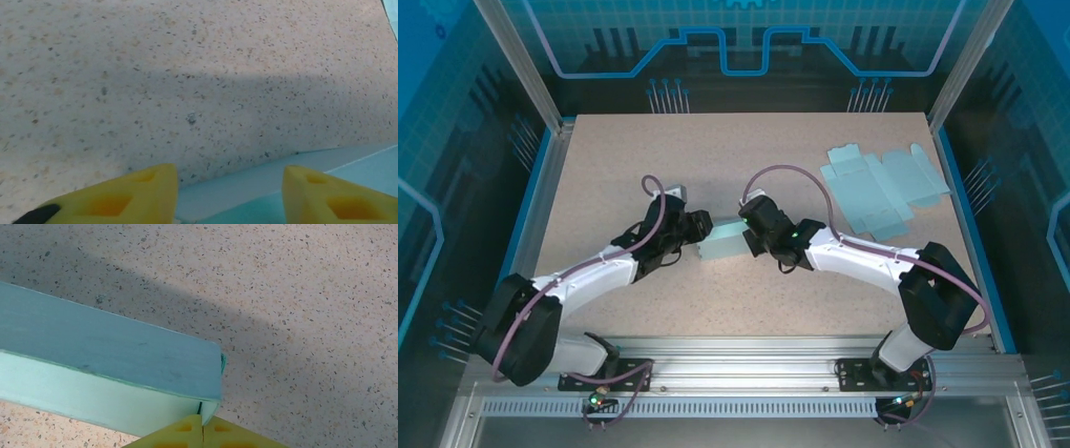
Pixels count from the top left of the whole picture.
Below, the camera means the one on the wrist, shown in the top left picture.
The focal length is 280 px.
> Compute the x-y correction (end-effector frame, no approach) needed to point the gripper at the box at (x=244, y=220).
Right 0.2in / down 0.3in
